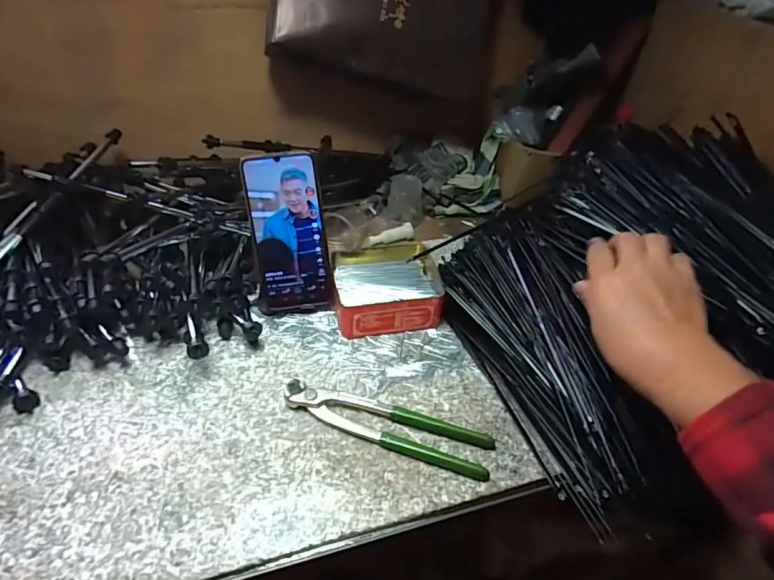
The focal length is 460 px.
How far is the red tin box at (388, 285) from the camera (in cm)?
54.6
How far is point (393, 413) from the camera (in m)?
0.43
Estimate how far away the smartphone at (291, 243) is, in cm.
50.0
